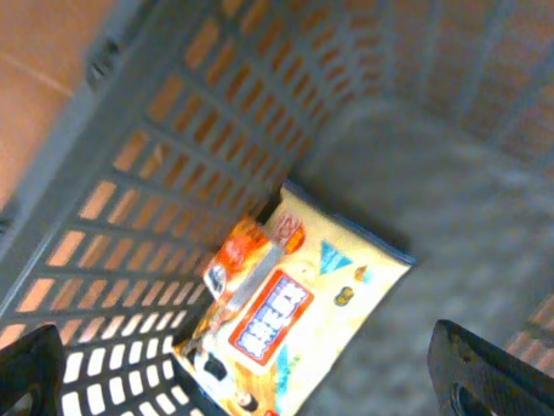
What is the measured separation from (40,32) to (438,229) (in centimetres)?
37.6

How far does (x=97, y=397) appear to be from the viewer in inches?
12.40

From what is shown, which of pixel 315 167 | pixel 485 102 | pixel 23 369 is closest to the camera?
pixel 23 369

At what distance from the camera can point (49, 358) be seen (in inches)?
3.33

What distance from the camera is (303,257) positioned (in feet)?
1.199

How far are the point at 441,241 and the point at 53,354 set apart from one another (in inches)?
13.20

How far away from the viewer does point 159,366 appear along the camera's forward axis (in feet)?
1.269

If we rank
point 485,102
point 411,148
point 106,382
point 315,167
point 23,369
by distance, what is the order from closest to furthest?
point 23,369
point 485,102
point 106,382
point 411,148
point 315,167

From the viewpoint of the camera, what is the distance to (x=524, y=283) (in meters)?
0.332

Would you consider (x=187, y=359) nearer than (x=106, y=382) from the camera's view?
No

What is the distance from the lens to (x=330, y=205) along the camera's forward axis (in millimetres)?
391

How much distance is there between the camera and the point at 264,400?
14.38 inches

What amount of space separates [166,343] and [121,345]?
0.215 feet

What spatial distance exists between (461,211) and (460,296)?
0.073 meters

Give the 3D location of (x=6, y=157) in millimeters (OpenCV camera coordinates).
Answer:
(-251, -47, 346)

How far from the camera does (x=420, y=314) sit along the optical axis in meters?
0.358

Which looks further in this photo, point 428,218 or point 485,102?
point 428,218

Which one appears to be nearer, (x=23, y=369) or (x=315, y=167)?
(x=23, y=369)

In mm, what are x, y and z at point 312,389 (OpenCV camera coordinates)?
(32, 169, 368)

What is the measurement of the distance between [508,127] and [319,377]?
0.870 ft

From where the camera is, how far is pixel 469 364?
8.1 centimetres

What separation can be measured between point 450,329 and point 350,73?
12.24 inches

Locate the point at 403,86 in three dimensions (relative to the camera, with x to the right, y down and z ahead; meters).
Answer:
(0.115, -0.111, 0.368)
